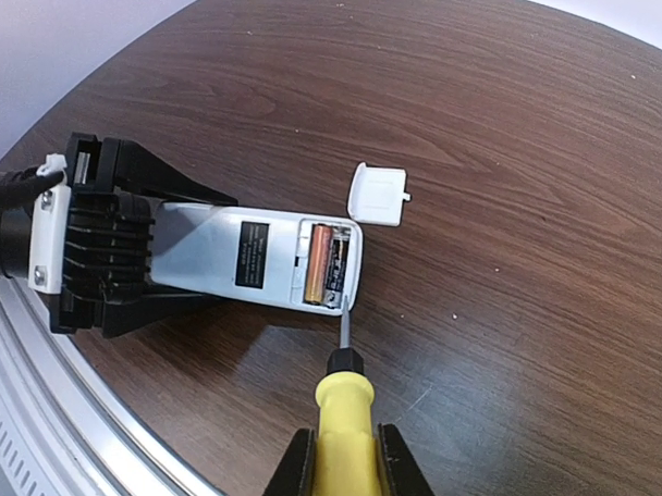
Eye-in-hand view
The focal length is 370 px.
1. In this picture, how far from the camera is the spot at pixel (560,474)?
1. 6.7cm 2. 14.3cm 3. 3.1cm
2.
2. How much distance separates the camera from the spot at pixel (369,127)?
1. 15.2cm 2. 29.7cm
2.
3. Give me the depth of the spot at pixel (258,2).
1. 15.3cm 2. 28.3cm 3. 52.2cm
3.
